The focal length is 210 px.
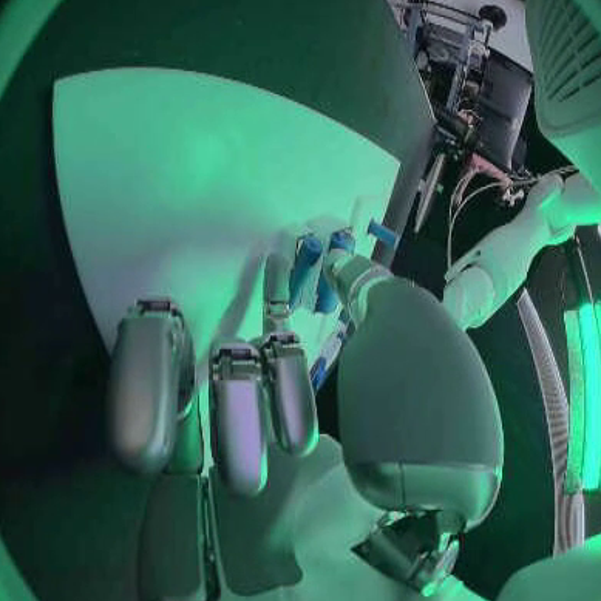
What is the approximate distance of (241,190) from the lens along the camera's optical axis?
98mm

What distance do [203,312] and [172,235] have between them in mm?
41

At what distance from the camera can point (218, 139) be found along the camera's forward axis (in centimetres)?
7.6

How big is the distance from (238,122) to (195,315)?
3.12 inches

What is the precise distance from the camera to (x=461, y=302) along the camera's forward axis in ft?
1.012

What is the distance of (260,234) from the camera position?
0.121 meters

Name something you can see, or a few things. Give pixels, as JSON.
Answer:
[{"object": "small blue peg", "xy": [308, 268]}]

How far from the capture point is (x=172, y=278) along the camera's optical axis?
0.279 feet

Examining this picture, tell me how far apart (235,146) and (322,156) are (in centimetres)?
7.2

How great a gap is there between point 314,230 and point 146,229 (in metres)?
0.125

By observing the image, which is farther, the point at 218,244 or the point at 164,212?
the point at 218,244

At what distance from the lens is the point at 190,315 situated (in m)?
0.102

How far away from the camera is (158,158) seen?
60 millimetres

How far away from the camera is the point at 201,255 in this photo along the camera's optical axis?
0.094m

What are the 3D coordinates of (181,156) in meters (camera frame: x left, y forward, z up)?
(0.046, 0.067, 0.045)

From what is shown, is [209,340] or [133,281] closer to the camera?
[133,281]

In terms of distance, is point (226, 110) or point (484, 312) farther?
point (484, 312)

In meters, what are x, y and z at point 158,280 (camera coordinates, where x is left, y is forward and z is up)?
(0.062, 0.079, 0.008)
